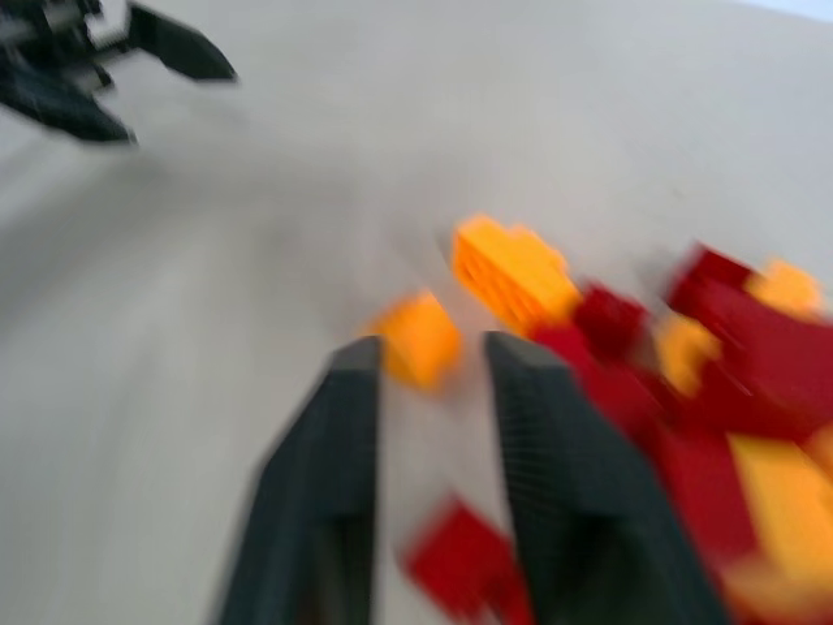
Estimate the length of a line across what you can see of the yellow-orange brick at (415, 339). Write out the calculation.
Real size ≈ 3.4 cm
Edge pixels: (392, 307), (442, 377)
Size in pixels = √((442 − 392)² + (377 − 307)²) = 86 px
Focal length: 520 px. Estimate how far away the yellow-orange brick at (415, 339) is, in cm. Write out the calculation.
Depth = focal length × real size ÷ size in pixels = 520 × 3.4 ÷ 86 = 20.6 cm
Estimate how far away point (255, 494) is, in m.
0.07
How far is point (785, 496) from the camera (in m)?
0.14
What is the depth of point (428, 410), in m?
0.20
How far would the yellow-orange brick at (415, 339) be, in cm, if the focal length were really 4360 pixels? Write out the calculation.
Depth = focal length × real size ÷ size in pixels = 4360 × 3.4 ÷ 86 = 172.4 cm
